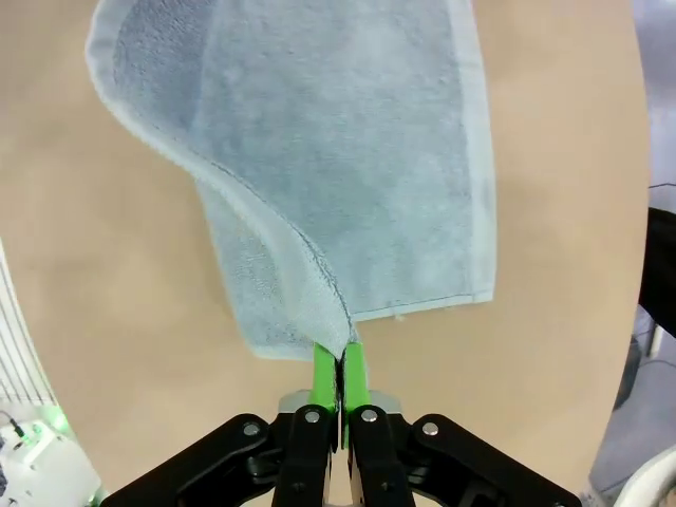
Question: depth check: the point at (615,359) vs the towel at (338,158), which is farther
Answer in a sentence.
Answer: The more distant is the point at (615,359).

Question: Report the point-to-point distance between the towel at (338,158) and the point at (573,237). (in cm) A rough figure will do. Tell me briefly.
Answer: Around 20 cm.

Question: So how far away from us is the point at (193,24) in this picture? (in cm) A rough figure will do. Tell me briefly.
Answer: About 21 cm.

